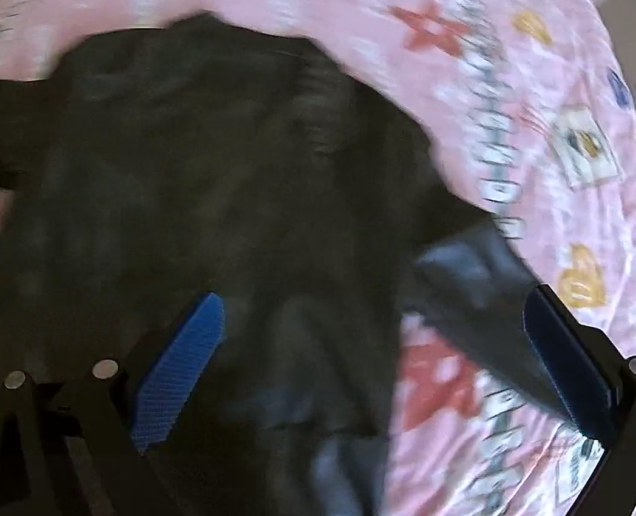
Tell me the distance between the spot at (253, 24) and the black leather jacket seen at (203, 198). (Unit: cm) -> 28.9 cm
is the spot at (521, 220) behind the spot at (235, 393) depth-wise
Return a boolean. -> true
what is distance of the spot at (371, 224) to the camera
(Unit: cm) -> 43.3 cm
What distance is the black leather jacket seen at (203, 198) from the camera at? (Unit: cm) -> 41.6 cm
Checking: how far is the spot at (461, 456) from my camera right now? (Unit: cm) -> 41.4 cm
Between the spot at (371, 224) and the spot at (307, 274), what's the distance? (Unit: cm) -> 9.5 cm
